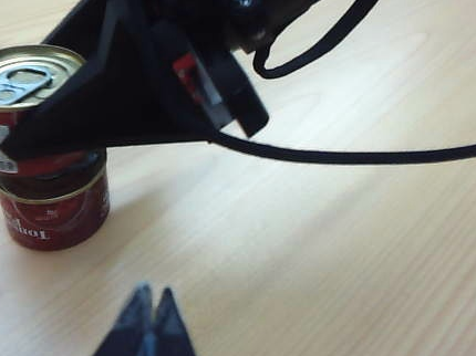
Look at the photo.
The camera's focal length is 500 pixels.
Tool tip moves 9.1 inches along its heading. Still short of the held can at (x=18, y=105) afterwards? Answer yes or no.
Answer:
no
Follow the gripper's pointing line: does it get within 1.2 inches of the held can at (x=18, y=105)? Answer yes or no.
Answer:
no
